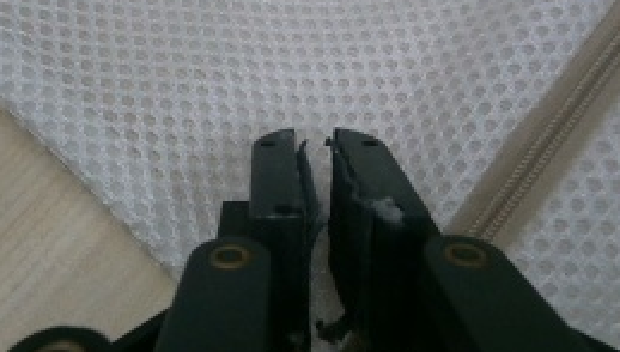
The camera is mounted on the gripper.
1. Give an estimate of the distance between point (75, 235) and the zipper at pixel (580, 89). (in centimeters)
11.2 cm
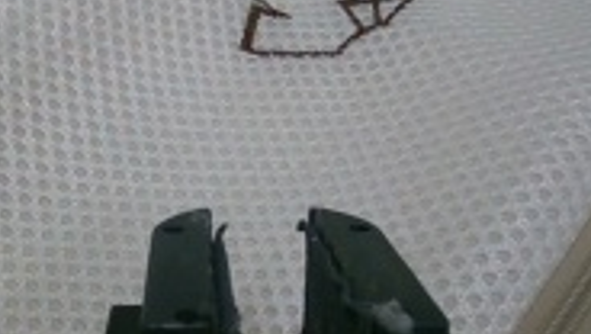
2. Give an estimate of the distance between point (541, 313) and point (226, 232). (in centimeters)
5.8 cm
